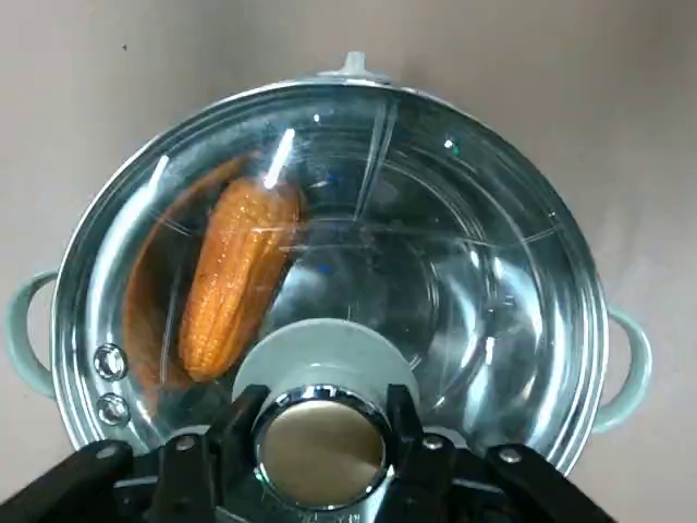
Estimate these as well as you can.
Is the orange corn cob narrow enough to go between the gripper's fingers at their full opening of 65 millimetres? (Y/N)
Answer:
Y
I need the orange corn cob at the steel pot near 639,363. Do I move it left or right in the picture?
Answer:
right
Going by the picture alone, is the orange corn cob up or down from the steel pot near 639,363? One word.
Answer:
up
